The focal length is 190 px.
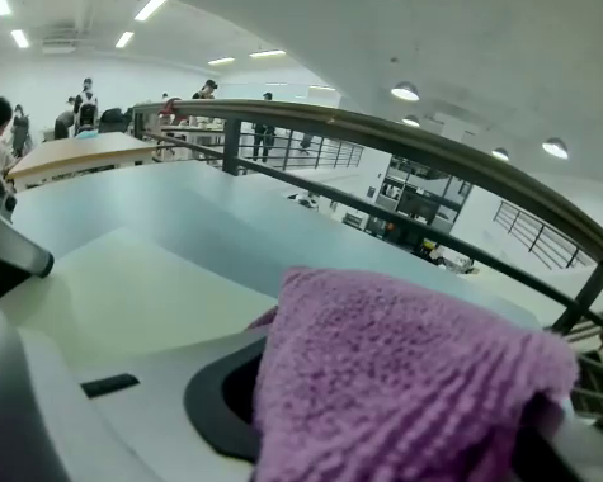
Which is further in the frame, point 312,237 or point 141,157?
point 141,157

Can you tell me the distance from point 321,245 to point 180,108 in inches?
42.77

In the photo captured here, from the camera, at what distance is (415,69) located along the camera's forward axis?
8.734ft

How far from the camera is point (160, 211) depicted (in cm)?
33.4

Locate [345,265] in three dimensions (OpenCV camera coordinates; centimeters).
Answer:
(7.3, 4.1, 31.1)

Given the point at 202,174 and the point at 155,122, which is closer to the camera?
the point at 202,174

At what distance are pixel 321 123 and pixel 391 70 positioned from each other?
4.661 m

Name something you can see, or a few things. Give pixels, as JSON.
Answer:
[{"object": "board", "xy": [117, 287]}, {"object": "cloth", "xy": [399, 403]}]

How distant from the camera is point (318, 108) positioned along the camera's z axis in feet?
1.537

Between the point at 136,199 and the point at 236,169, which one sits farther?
the point at 236,169

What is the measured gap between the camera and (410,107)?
423.5cm

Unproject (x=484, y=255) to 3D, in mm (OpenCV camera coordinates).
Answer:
(486, 48, 393)

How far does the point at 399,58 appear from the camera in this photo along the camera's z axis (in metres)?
2.584

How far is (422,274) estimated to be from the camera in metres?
0.334

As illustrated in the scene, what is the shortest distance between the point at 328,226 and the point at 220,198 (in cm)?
26.8

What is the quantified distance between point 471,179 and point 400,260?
11.23 inches

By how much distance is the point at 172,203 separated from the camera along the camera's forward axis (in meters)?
0.369

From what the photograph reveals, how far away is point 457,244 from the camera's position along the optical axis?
0.429 meters
